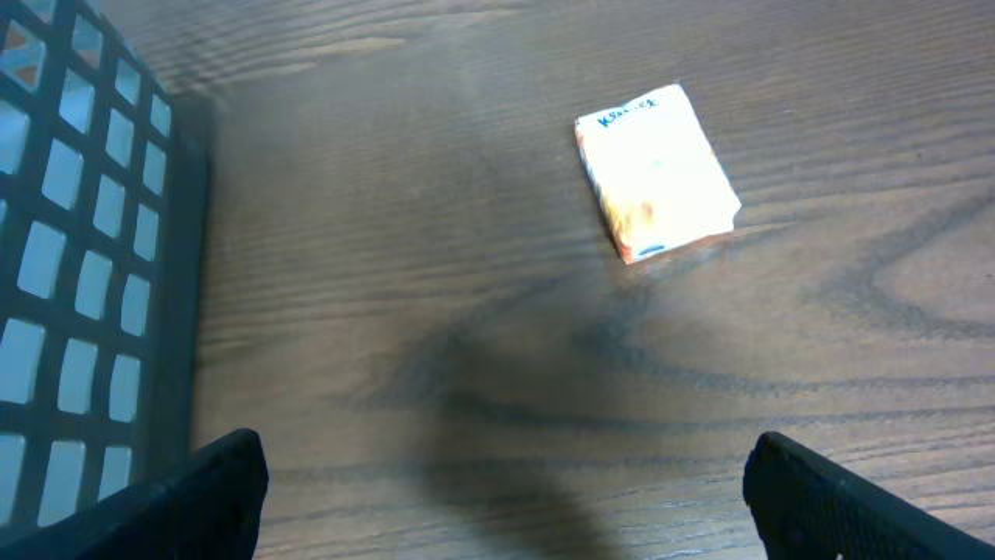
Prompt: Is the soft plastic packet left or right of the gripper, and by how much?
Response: 7.6 centimeters to the right

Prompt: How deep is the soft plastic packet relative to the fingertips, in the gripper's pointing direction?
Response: 14.6 centimeters

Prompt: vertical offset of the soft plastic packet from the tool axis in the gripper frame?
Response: 0.4 centimeters up

